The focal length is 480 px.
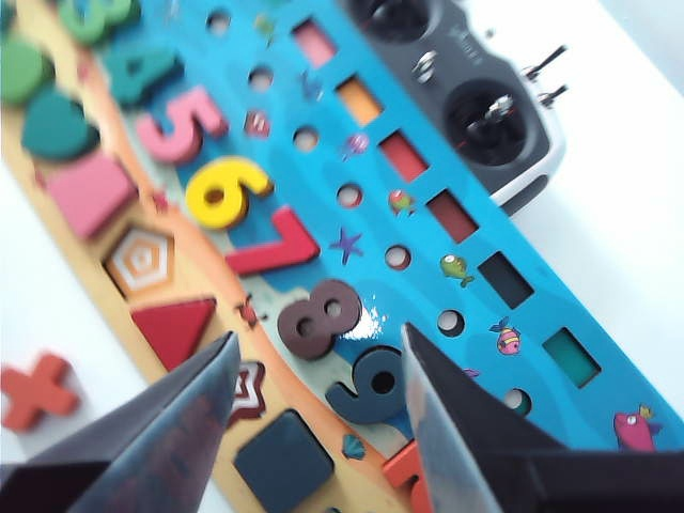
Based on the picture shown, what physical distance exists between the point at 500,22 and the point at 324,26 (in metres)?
0.197

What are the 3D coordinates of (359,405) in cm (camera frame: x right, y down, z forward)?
(0.5, 6.6, 21.3)

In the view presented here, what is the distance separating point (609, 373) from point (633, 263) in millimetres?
139

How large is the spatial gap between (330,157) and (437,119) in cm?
6.4

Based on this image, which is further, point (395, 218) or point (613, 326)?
point (613, 326)

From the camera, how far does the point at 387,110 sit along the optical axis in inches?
9.41

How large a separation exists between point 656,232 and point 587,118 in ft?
0.321

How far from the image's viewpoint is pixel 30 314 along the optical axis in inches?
8.90

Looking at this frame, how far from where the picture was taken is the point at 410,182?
23.4 centimetres

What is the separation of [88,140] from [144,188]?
0.035 metres

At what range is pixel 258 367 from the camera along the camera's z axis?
0.731 ft

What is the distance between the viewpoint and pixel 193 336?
0.716 ft

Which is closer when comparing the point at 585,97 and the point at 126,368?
the point at 126,368

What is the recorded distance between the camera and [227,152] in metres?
0.234

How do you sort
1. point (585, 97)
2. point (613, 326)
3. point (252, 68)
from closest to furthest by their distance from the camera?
1. point (252, 68)
2. point (613, 326)
3. point (585, 97)

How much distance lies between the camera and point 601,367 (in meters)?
0.221

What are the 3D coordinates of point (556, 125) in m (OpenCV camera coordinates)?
(0.116, -0.072, 0.273)

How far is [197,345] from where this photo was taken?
0.222 meters

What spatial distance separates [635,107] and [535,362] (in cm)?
27.1

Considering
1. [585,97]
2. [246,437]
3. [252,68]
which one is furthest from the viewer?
[585,97]

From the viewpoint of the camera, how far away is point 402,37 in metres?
0.270

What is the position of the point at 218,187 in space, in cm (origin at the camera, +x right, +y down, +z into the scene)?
(-6.0, -3.1, 22.6)
